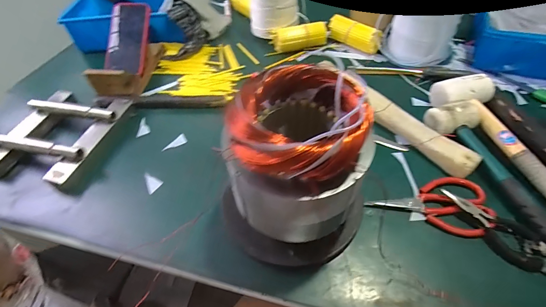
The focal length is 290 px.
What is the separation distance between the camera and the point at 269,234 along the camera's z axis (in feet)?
1.149

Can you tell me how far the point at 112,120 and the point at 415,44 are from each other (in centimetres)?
62.1

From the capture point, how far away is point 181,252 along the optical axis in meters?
0.401

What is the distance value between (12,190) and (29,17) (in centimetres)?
118.5

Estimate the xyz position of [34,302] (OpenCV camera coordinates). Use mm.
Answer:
(-664, 415, 819)

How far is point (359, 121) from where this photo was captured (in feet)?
0.836

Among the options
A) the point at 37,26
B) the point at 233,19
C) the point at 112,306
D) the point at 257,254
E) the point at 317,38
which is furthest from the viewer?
the point at 37,26

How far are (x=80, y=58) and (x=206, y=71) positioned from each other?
359 mm

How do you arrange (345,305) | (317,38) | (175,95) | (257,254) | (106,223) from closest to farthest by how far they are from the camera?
(345,305), (257,254), (106,223), (175,95), (317,38)

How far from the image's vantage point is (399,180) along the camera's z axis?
443 millimetres

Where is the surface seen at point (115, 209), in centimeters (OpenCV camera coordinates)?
(-23.6, 8.4, 44.1)

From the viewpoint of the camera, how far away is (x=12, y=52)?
49.80 inches

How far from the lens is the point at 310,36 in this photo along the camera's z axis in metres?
0.675

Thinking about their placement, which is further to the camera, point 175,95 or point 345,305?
point 175,95

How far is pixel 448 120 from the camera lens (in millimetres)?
458

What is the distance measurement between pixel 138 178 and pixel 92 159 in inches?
3.31

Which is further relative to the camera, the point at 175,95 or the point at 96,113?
the point at 175,95

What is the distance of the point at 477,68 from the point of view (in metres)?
0.591

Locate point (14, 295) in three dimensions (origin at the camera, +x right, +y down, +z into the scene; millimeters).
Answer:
(-776, 425, 882)

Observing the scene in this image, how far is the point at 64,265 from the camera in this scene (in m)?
0.790

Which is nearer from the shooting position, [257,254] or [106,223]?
[257,254]

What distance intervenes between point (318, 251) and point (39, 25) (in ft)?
5.249

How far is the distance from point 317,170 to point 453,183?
0.871ft
